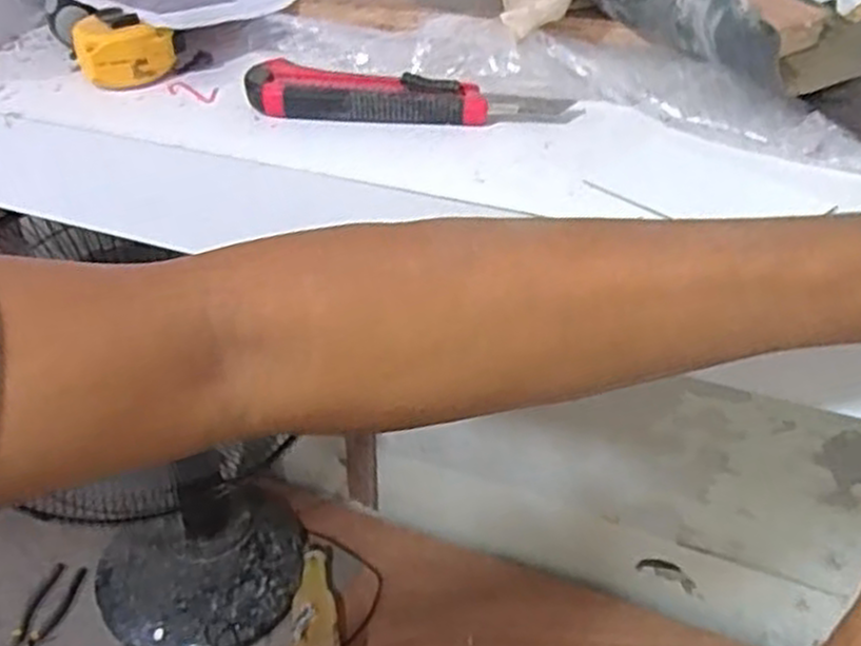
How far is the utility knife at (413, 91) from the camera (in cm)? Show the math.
Opposite edges: (243, 82), (574, 119)
Real span across the line of sight ≈ 17.8 cm
Span in pixels = √((574 - 243)² + (119 - 82)²) = 333 px
Focal length ≈ 820 px
Depth = focal length × real span / span in pixels = 820 × 17.8 / 333 = 43.8 cm
